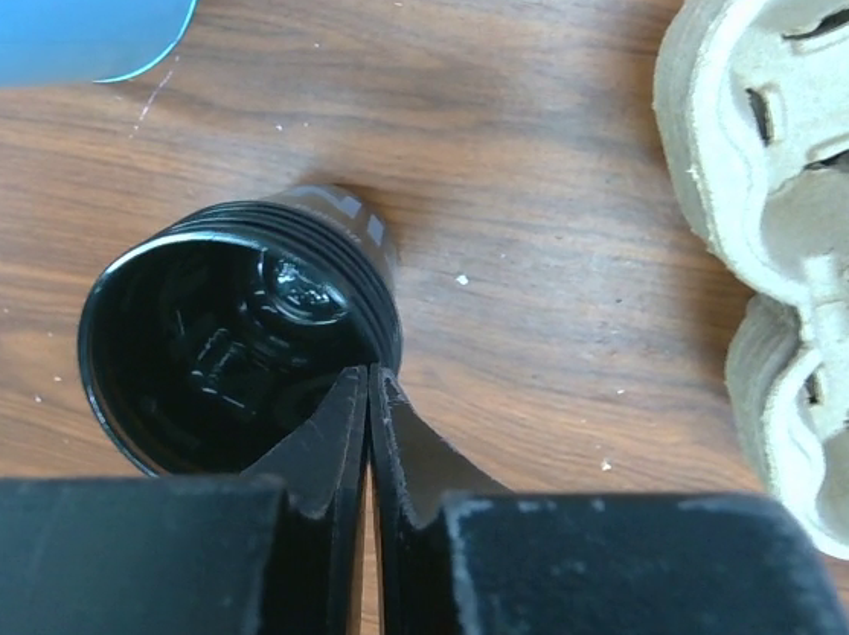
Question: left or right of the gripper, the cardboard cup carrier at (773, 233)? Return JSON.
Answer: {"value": "right"}

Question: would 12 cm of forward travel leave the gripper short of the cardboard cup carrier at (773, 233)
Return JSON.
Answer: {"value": false}

